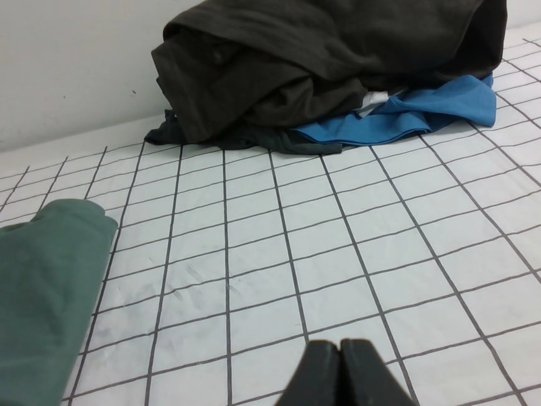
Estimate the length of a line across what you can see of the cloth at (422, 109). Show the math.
Actual size ≈ 19.6 cm
Opposite edges: (295, 130), (495, 98)
Apparent size = √((495 - 295)² + (130 - 98)²) = 203 px
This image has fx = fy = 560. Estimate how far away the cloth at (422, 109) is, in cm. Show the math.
Distance = focal length · actual size / apparent size = 560 · 19.6 / 203 = 54.1 cm
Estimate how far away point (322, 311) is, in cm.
35.3
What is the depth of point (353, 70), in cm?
57.0
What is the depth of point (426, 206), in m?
0.429
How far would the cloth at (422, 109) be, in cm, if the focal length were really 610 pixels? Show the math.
Distance = focal length · actual size / apparent size = 610 · 19.6 / 203 = 58.9 cm
